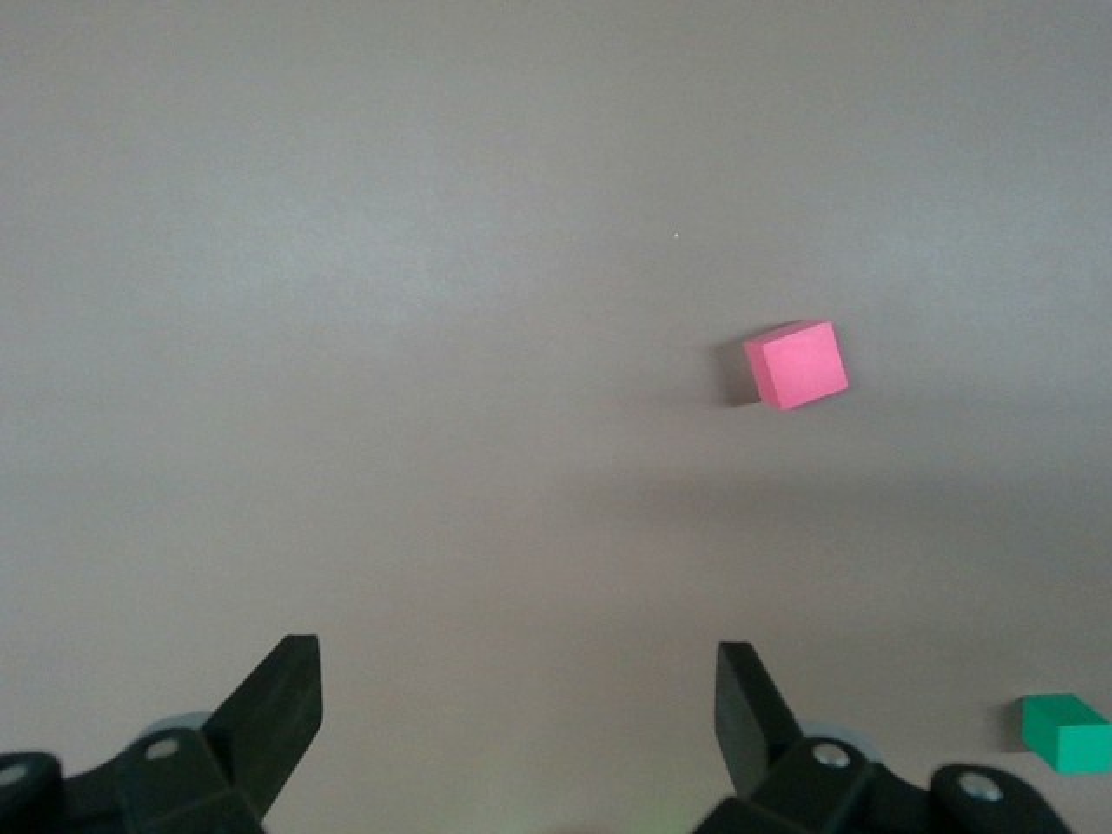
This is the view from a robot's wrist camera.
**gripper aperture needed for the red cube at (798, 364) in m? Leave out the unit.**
0.069

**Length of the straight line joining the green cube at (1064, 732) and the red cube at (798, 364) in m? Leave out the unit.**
0.439

